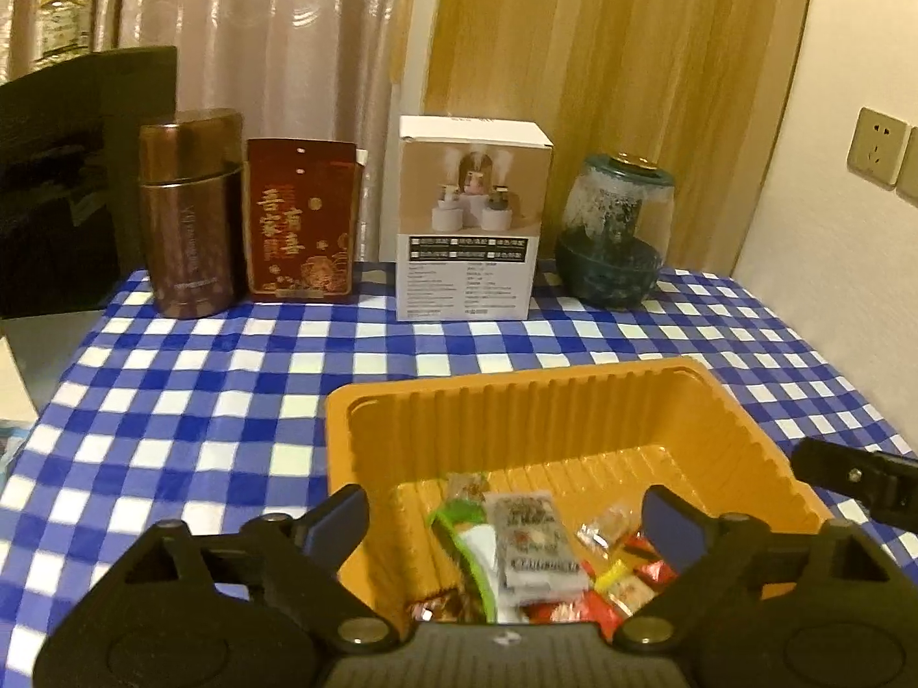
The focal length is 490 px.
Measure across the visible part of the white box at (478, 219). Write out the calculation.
True size ≈ 13.0 cm
Endpoints: (398, 217), (540, 221)
Size in pixels = √((540 − 398)² + (221 − 217)²) = 142 px
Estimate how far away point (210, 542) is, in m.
0.08
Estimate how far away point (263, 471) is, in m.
0.29
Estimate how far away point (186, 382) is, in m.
0.34
